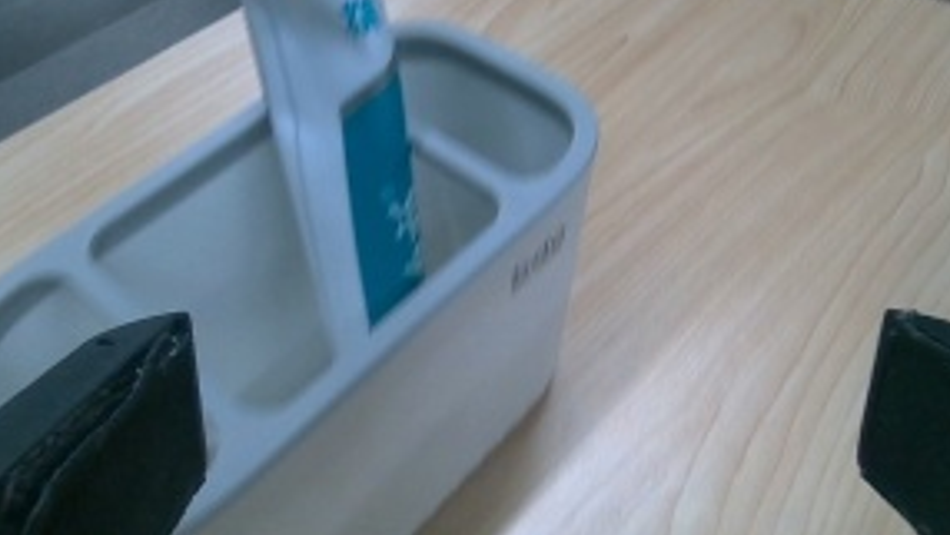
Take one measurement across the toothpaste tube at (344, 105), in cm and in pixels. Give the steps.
Real span: about 3.1 cm
Edge pixels: (270, 123), (399, 93)
Span in pixels = sqrt((399 - 270)^2 + (123 - 93)^2) = 132 px
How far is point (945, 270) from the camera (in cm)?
27.9
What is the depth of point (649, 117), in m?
0.337
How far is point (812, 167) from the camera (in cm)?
31.5
